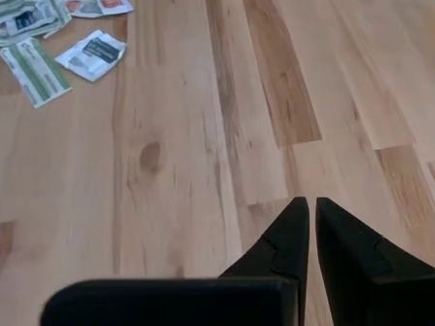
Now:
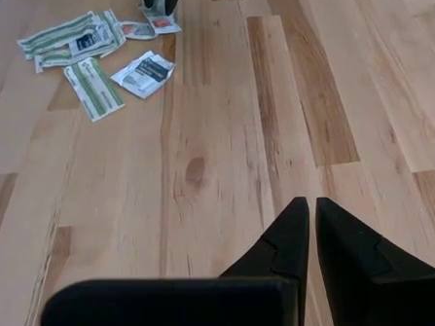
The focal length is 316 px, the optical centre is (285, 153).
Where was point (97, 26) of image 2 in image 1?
[38, 3]
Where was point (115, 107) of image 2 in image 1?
[61, 91]
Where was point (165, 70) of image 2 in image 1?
[116, 50]
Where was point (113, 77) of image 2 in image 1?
[57, 59]
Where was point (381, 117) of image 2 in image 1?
[345, 94]
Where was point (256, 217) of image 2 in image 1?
[215, 203]
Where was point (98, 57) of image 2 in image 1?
[40, 38]
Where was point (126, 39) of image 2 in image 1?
[72, 17]
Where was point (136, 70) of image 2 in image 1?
[84, 51]
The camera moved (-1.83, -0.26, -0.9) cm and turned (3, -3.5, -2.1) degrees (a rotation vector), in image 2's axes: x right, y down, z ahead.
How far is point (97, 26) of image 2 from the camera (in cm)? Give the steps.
Same point in image 1: (38, 3)
Lens distortion: too large to triangulate
Estimated depth ≈ 37.4 cm
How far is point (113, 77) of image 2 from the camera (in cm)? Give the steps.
Same point in image 1: (57, 59)
Lens distortion: small
With the camera's turn undone = (57, 59) rotated by (-3, 3.5, 2.1) degrees = (91, 73)
Shift in x = 91 − 113 = -22 px
Pixels from centre = 91 − 285 = -194 px
Depth = (focal length × move right − pixels from centre × move ahead) ÷ shift = (316 × (-1.83) − (-194) × (-0.9)) ÷ (-22) = (-578.28 − 174.6) ÷ (-22) = -752.88 ÷ (-22) = 34.2 cm
